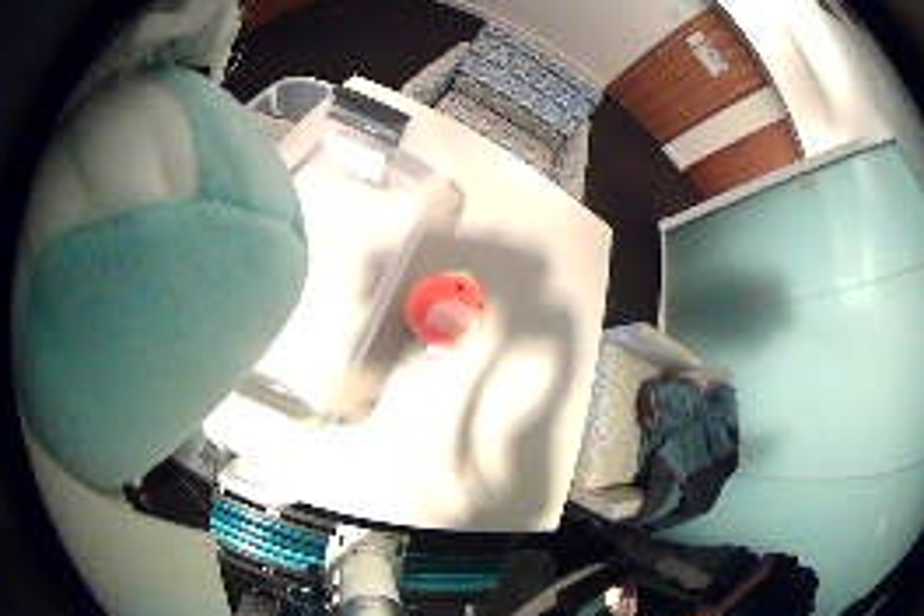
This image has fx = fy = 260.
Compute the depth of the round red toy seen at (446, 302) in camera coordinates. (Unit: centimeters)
roughly 34.9 cm
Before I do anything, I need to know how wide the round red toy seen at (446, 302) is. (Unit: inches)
roughly 4.4 in
